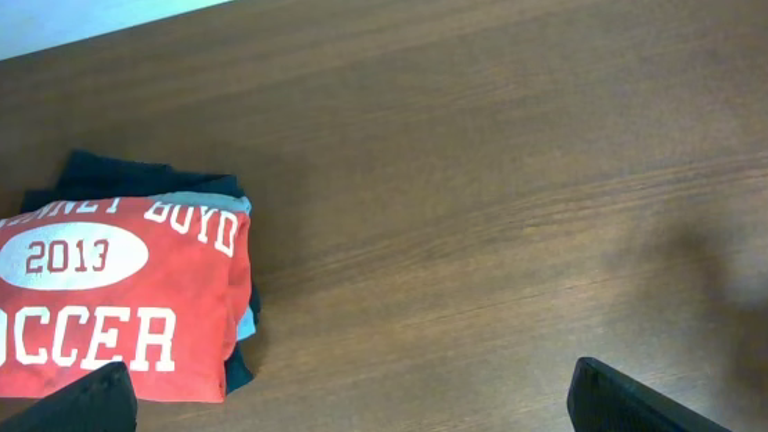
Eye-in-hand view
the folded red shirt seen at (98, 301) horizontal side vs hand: left
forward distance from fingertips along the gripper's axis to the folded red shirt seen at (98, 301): 24.2 cm
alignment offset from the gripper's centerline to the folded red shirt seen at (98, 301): left 21.9 cm; down 15.3 cm
